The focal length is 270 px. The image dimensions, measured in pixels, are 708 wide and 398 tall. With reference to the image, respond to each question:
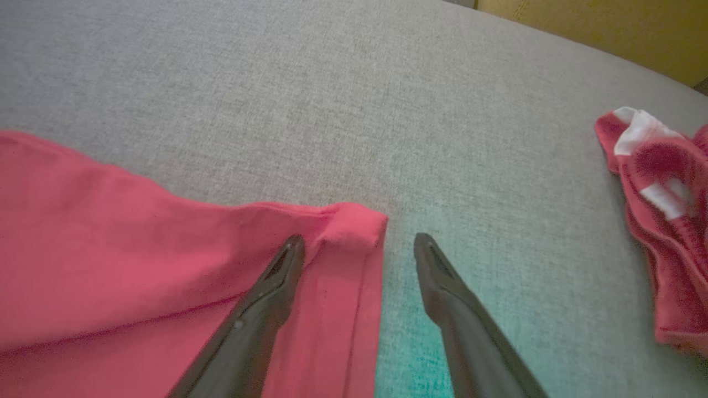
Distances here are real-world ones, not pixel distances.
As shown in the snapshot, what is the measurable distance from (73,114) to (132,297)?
0.327 ft

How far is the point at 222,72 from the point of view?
0.14 metres

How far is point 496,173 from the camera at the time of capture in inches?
5.54

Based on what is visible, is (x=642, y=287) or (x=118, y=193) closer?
(x=118, y=193)

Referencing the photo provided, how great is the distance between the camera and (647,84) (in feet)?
0.74

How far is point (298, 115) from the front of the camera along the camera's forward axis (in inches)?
5.42

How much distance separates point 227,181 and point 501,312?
0.13 metres

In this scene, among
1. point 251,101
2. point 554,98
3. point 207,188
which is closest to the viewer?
point 207,188

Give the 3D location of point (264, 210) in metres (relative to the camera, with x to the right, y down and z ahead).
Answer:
(-0.036, -0.004, 0.109)

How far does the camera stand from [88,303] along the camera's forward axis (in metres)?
0.09

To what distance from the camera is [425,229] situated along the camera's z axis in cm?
12.3

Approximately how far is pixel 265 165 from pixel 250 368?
0.287 ft

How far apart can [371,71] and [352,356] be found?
15.1cm

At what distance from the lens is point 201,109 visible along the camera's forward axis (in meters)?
0.13

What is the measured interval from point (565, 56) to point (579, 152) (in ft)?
0.37

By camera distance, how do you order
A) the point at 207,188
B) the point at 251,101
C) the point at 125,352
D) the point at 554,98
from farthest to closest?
the point at 554,98, the point at 251,101, the point at 207,188, the point at 125,352

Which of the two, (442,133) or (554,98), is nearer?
(442,133)

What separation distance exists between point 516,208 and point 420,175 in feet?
0.17

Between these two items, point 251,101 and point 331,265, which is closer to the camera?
point 331,265

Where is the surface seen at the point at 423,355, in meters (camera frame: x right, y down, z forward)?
(0.027, 0.052, 0.104)

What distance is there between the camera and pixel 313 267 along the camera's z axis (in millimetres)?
109

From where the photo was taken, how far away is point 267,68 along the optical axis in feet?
0.49

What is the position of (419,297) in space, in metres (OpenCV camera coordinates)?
(0.026, 0.031, 0.111)
